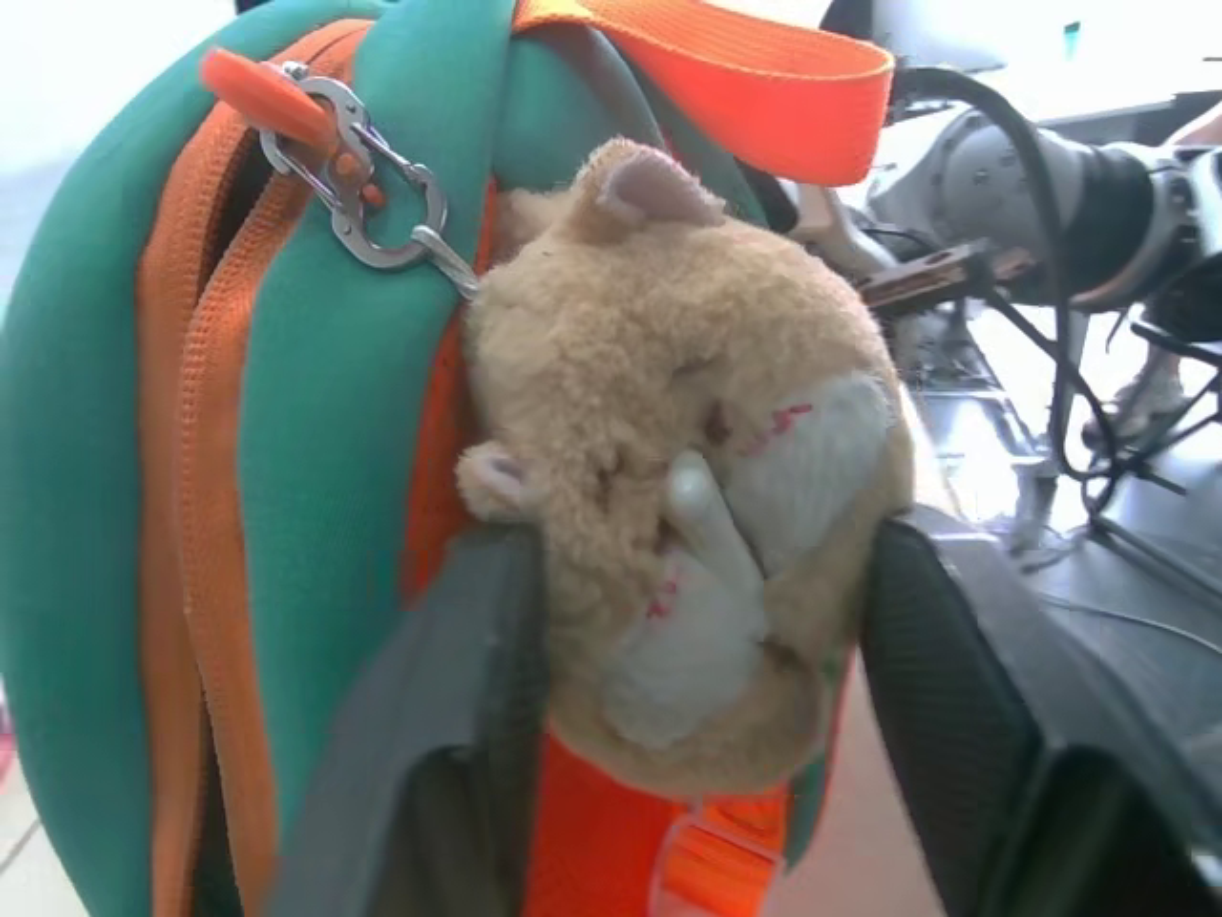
Query: For my lab report, what is the width of the tan plush toy at pixel [684, 386]?
1. 0.135 m
2. 0.085 m
3. 0.053 m
4. 0.034 m
Result: 3
